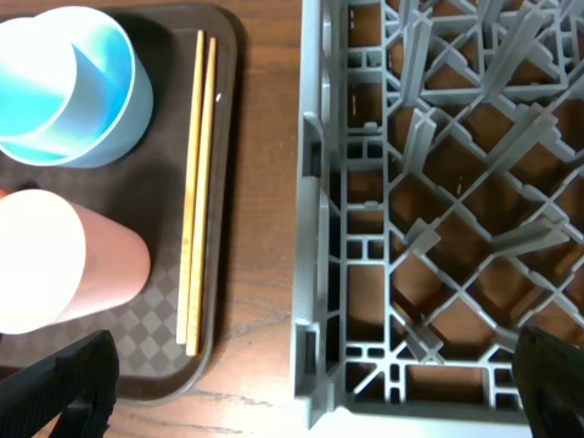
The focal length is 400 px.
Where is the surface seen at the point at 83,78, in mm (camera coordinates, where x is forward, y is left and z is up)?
(234, 121, 82)

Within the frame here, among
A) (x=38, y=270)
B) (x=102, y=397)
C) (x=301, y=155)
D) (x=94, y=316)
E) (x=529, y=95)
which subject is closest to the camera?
(x=102, y=397)

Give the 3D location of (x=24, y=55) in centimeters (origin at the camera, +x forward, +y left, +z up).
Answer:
(25.4, 16.7, 10.2)

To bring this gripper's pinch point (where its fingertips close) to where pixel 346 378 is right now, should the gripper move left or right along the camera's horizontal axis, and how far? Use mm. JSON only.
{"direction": "right", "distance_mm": 28}

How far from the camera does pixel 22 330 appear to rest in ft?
0.68

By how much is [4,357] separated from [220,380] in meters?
0.17

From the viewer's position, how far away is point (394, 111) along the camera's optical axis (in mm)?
261

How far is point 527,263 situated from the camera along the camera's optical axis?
236 millimetres

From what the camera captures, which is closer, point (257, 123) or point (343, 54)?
point (343, 54)

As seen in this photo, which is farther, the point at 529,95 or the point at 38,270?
the point at 529,95

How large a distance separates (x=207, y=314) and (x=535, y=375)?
0.717 feet

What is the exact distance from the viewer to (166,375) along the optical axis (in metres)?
0.27

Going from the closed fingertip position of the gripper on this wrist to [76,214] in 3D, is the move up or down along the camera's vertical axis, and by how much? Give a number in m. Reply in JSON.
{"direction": "up", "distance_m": 0.037}

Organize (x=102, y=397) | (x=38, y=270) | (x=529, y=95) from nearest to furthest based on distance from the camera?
1. (x=102, y=397)
2. (x=38, y=270)
3. (x=529, y=95)

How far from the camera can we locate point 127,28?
0.33 metres

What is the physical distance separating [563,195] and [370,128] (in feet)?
0.42

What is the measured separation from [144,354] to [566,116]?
1.065 ft

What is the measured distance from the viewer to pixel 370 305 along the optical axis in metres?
0.25

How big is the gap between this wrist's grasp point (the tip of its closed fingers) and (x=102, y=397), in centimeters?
4.9

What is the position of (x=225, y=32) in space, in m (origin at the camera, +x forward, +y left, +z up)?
(0.305, 0.051, 0.144)

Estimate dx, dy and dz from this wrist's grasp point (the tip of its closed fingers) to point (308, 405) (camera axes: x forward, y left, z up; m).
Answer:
(0.065, -0.002, -0.041)

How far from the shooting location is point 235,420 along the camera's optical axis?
0.852 ft

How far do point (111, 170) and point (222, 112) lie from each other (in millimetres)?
98

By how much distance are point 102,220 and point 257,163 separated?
0.11 metres

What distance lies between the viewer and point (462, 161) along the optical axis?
0.26 m

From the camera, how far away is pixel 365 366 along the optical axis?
238 millimetres

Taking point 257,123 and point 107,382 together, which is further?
point 257,123
